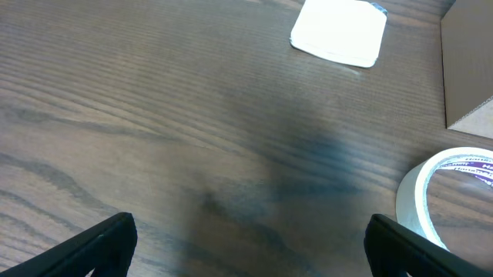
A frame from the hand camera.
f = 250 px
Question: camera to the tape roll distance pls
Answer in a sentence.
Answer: The tape roll has a depth from the camera of 6.7 in.

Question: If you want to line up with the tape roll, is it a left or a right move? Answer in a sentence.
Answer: From the hand's current position, the tape roll is to the right.

